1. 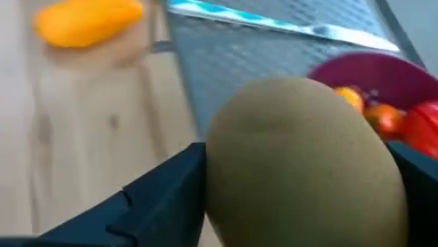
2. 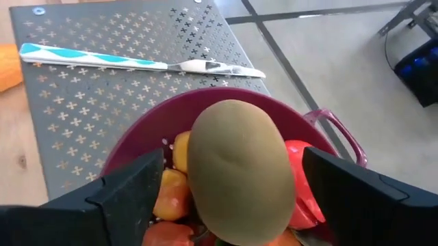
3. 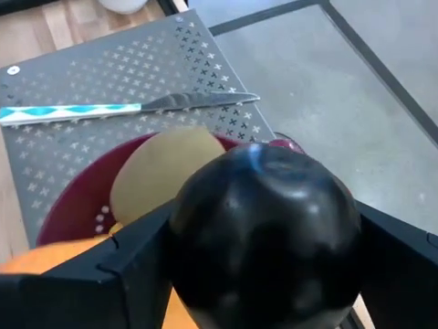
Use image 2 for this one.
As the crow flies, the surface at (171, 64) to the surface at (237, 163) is 0.166 metres.
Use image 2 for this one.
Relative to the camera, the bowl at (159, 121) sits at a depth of 0.134 metres.
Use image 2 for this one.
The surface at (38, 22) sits 0.209 metres from the camera.
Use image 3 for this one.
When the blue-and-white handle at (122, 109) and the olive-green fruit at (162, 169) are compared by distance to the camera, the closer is the olive-green fruit.
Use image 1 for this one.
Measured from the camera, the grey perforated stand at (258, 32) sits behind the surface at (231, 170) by 0.248 metres.
